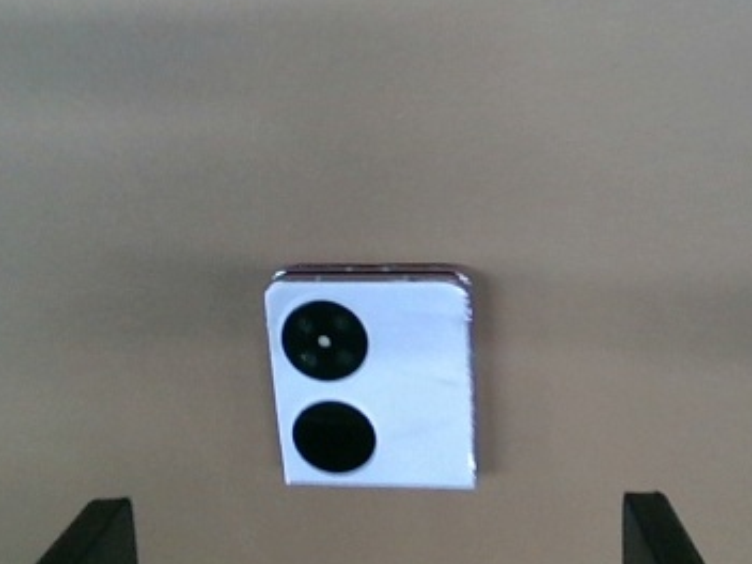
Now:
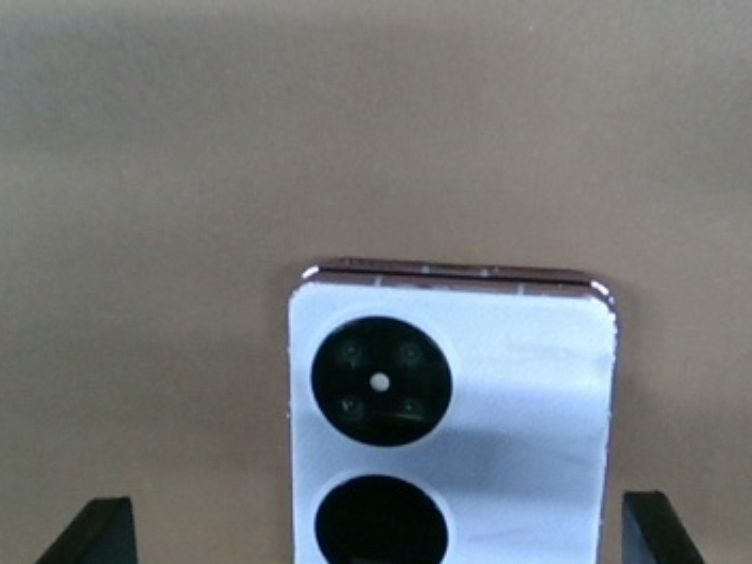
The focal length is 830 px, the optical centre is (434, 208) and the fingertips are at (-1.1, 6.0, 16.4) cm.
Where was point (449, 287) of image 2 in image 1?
[362, 280]
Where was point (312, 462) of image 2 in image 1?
[287, 394]
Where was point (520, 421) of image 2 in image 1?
[413, 360]
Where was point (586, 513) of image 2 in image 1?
[461, 417]
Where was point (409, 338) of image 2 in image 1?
[339, 313]
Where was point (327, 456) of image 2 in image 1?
[296, 390]
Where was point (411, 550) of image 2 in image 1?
[354, 446]
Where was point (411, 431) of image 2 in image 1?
[346, 370]
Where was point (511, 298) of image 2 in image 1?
[399, 284]
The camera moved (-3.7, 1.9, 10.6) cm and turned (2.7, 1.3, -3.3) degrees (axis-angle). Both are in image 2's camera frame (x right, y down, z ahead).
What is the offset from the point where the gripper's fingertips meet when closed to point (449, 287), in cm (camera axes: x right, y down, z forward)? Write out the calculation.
In image 1: (362, 280)
Lens distortion: small
Corrected for the turn = (362, 280) rotated by (-2.7, -1.3, 3.3) degrees = (337, 315)
Disparity in x = 337 - 449 = -112 px
Pixels from centre = 337 - 434 = -97 px
Depth = (focal length * move right - pixels from centre * move ahead) / disparity = (830 * (-3.7) - (-97) * 10.6) / (-112) = (-3071 - (-1028.2)) / (-112) = -2042.8 / (-112) = 18.2 cm
Right of the camera = (x - centre x) * depth / focal length = (449 - 434) * 18.2 / 830 = 0.3 cm
Down from the camera = (y - centre y) * depth / focal length = (287 - 208) * 18.2 / 830 = 1.7 cm
Offset = (right, down, depth) - fingertips = (0.3, 1.7, 18.2) - (-1.1, 6.0, 16.4) = (1.4, -4.3, 1.8) cm
Is that point where the fingertips would close? no
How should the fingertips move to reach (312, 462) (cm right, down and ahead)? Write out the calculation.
In image 1: (287, 394)
Lens distortion: small
Corrected for the turn = (287, 394) rotated by (-2.7, -1.3, 3.3) degrees = (254, 427)
Disparity in x = 254 - 312 = -58 px
Pixels from centre = 254 - 434 = -180 px
Depth = (focal length * move right - pixels from centre * move ahead) / disparity = (830 * (-3.7) - (-180) * 10.6) / (-58) = (-3071 - (-1908)) / (-58) = -1163 / (-58) = 20.1 cm
Right of the camera = (x - centre x) * depth / focal length = (312 - 434) * 20.1 / 830 = -3.0 cm
Down from the camera = (y - centre y) * depth / focal length = (462 - 208) * 20.1 / 830 = 6.2 cm
Offset = (right, down, depth) - fingertips = (-3.0, 6.2, 20.1) - (-1.1, 6.0, 16.4) = (-1.9, 0.2, 3.7) cm
Is that point where the fingertips would close? no
